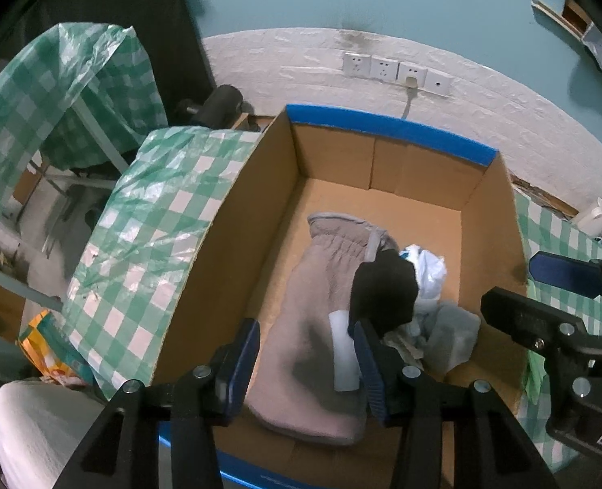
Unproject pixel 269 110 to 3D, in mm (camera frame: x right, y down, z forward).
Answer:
(-124, -527, 874)

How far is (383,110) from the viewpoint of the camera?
728 mm

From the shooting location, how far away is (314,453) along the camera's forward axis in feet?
0.498

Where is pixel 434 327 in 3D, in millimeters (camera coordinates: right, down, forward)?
(106, 65, 169)

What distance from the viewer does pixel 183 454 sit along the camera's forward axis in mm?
38

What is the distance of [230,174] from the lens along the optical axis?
0.337 metres

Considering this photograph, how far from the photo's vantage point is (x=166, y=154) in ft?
1.144

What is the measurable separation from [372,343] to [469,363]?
0.474ft

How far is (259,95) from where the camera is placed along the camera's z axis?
0.812 metres

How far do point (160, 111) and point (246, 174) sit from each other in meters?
0.392

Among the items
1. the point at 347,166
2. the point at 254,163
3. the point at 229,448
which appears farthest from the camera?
the point at 347,166

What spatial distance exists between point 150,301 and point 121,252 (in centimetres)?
9.9

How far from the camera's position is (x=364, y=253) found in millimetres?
193

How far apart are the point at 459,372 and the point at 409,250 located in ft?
0.404

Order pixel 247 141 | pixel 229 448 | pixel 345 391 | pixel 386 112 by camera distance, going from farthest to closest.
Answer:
pixel 386 112
pixel 247 141
pixel 345 391
pixel 229 448

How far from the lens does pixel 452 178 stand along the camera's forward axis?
0.227 m

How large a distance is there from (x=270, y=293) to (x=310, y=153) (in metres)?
0.164

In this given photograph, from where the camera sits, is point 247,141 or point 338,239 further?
point 247,141

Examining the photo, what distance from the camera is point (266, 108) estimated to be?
0.865 meters

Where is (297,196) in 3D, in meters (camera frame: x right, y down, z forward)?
(-0.004, -0.059, 0.302)

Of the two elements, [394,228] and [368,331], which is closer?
[368,331]

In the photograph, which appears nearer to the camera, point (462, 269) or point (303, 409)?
point (303, 409)

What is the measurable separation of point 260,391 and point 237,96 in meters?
0.893
